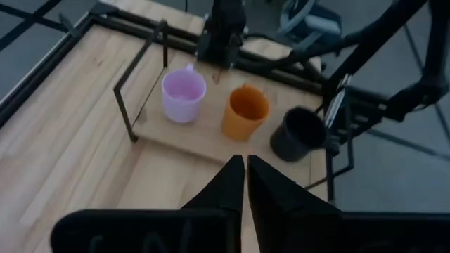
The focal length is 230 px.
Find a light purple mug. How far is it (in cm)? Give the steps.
Pixel: (183, 83)
Opposite edges: (183, 69), (183, 122)
Size in pixels = 122 - 69 = 53 px
True size ≈ 11.3 cm
Distance from the camera = focal length × true size / size in pixels = 230 × 11.3 / 53 = 49.0 cm
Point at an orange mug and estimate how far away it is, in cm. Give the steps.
Pixel: (247, 108)
Opposite edges: (232, 138), (257, 89)
Size in pixels = √((257 - 232)² + (138 - 89)²) = 55 px
True size ≈ 12.1 cm
Distance from the camera = focal length × true size / size in pixels = 230 × 12.1 / 55 = 50.6 cm
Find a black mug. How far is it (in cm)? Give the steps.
Pixel: (290, 137)
Opposite edges: (271, 146), (321, 120)
Size in pixels = √((321 - 271)² + (146 - 120)²) = 56 px
True size ≈ 12.6 cm
Distance from the camera = focal length × true size / size in pixels = 230 × 12.6 / 56 = 51.8 cm
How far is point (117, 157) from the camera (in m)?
0.487
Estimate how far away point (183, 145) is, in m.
0.492
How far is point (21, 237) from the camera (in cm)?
37.9
